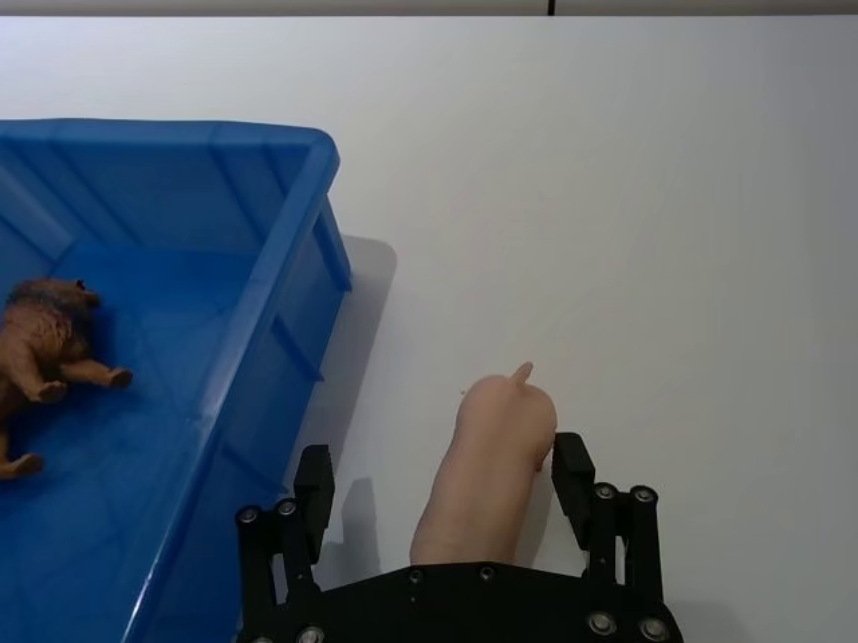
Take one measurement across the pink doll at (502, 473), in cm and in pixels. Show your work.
True span ≈ 2.6 cm
Endpoints: (445, 455), (533, 484)
Span in the image = √((533 − 445)² + (484 − 455)²) = 93 px
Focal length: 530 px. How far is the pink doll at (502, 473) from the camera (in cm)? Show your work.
Depth = focal length × true span ÷ span in the image = 530 × 2.6 ÷ 93 = 14.8 cm
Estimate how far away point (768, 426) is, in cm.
19.0
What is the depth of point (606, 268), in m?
0.237
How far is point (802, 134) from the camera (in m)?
0.267
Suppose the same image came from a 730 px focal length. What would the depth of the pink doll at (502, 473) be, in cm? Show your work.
Depth = focal length × true span ÷ span in the image = 730 × 2.6 ÷ 93 = 20.4 cm
